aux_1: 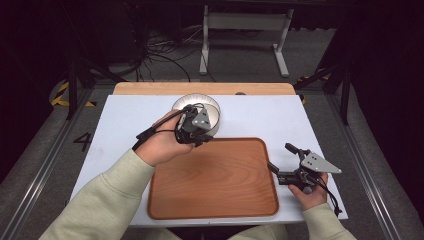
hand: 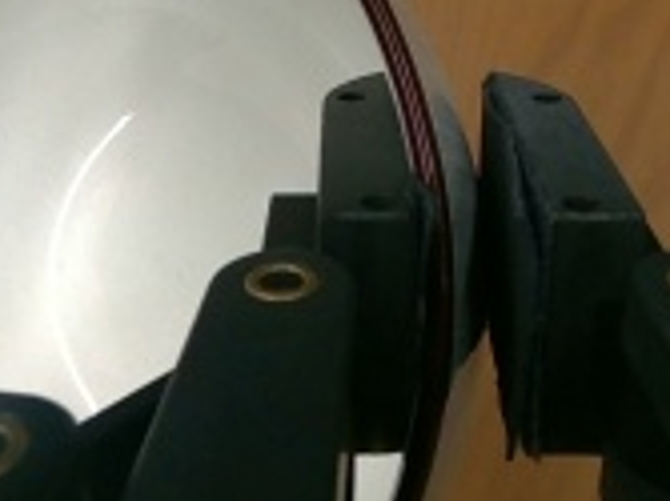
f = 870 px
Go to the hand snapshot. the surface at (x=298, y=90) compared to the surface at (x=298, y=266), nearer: The surface at (x=298, y=266).
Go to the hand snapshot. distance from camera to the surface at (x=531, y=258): 8.7 centimetres.
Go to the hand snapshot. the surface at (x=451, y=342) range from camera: 9.1 centimetres.
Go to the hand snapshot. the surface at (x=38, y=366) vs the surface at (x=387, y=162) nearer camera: The surface at (x=387, y=162).
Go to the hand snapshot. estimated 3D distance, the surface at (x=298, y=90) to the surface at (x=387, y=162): 4.5 centimetres.
